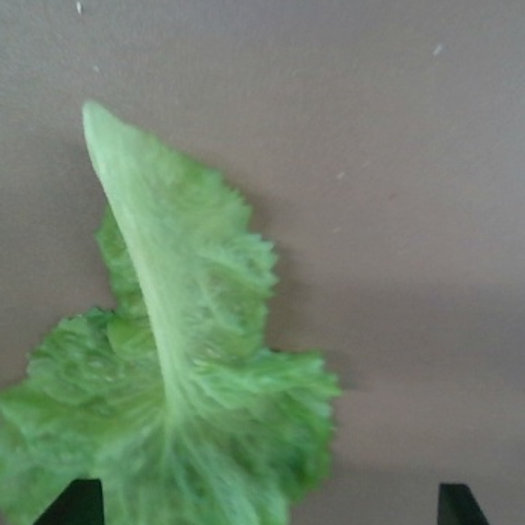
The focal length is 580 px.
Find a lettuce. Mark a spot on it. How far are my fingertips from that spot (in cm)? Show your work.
Where the fingertips would meet: at (275, 497), depth ~ 16.4 cm
Lettuce: at (161, 396), depth ~ 18.5 cm
Ahead = object depth - fingertip depth = 18.5 - 16.4 = 2.1 cm
Right of the fingertips ~ -3.7 cm
Down from the fingertips ~ -2.5 cm
Straight-line distance = sqrt(ahead**2 + right**2 + down**2) = sqrt(2.1**2 + (-3.7)**2 + (-2.5)**2) = 4.9 cm
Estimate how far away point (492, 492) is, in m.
0.217
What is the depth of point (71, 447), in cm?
18.6
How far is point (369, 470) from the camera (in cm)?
21.3
